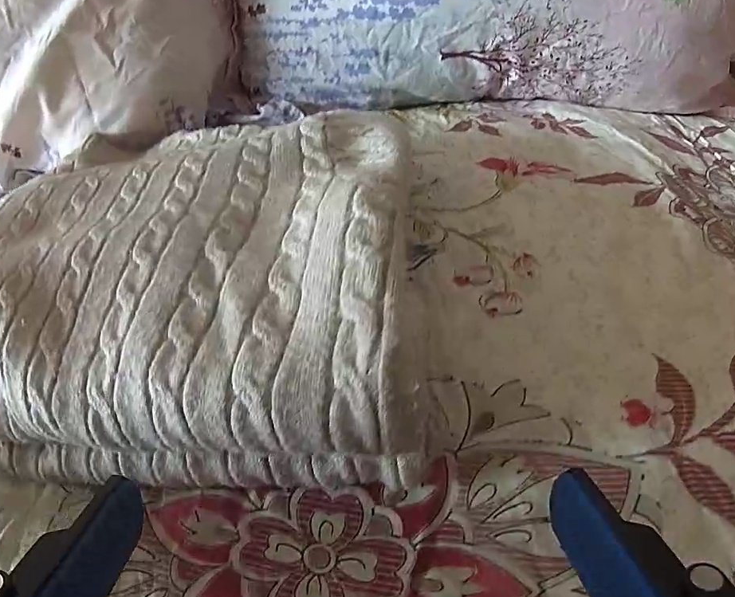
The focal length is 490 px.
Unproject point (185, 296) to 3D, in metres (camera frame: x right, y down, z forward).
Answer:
(-0.056, -0.001, 0.146)

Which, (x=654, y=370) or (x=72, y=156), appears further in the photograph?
(x=72, y=156)

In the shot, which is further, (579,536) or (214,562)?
(214,562)

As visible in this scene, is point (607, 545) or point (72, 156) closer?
point (607, 545)

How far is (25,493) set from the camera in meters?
0.146

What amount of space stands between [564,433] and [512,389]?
0.95 inches

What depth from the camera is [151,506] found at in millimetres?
146

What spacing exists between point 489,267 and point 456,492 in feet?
0.343

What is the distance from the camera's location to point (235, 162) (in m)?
0.211

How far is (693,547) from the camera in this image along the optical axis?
0.109m

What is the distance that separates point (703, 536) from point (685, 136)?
0.987ft

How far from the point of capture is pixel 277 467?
0.137 meters

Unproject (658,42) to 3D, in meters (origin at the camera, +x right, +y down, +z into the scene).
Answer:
(0.201, -0.180, 0.263)

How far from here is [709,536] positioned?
110 millimetres

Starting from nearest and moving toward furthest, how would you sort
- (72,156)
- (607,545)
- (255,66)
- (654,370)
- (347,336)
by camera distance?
(607,545) < (347,336) < (654,370) < (72,156) < (255,66)

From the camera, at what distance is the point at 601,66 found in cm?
29.0

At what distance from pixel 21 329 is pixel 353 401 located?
0.401ft

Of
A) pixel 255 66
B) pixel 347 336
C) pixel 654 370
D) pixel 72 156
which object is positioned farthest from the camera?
pixel 255 66

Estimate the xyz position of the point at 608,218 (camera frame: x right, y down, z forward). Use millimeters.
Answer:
(123, -42, 229)

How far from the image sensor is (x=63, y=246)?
6.70 inches

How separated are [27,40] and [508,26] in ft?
1.095

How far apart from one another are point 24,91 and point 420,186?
0.288 metres

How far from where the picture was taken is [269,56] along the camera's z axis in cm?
31.9
